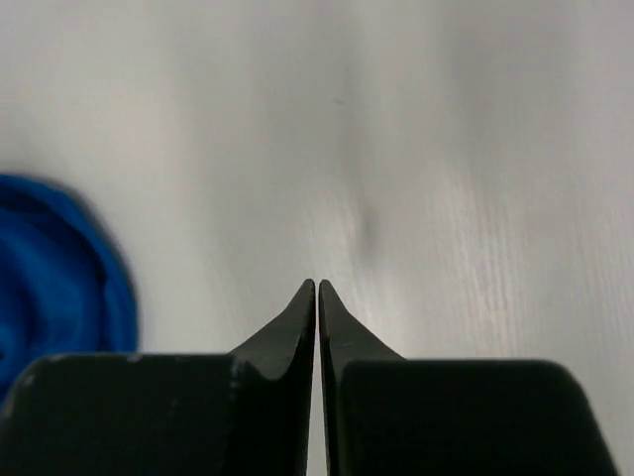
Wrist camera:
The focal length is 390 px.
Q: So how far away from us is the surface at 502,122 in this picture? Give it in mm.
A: 210 mm
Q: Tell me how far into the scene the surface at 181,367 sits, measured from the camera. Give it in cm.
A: 3.7 cm
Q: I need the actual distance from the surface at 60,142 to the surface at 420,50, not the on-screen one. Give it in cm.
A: 24.2 cm
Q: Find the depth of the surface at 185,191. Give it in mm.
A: 256 mm
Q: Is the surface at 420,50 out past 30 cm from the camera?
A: nope
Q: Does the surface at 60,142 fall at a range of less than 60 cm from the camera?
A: yep
